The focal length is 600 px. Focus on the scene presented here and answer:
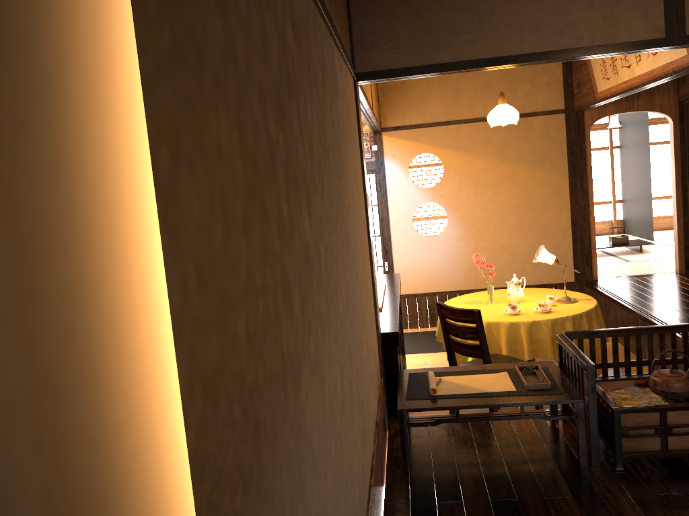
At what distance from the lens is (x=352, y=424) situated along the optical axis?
189 centimetres

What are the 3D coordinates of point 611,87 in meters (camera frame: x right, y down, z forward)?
(2.52, -1.45, 5.61)

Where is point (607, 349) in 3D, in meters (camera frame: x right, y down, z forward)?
(2.60, 1.08, 5.89)

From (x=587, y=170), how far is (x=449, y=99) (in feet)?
5.99

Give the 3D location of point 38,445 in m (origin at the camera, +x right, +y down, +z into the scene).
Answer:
(-0.23, 0.15, 0.44)

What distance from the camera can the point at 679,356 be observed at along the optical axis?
4690 millimetres

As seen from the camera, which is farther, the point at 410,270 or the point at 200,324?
the point at 410,270

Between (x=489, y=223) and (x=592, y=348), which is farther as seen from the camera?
(x=489, y=223)

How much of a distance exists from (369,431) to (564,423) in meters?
1.47

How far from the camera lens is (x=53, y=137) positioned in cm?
49

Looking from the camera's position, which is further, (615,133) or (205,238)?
(615,133)

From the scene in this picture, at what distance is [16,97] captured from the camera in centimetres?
45

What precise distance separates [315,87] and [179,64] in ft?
3.59

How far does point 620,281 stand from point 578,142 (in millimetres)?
1689

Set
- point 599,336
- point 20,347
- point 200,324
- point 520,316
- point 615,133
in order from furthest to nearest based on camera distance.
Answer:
1. point 615,133
2. point 520,316
3. point 599,336
4. point 200,324
5. point 20,347

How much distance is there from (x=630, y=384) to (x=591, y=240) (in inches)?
170

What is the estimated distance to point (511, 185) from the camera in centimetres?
711

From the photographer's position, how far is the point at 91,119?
1.84ft

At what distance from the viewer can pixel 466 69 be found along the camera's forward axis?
3.27m

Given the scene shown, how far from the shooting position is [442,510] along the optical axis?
2.58 metres

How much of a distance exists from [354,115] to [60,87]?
8.86 feet

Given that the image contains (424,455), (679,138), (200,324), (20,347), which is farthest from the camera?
(679,138)

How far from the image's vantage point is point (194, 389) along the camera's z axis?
0.59 meters
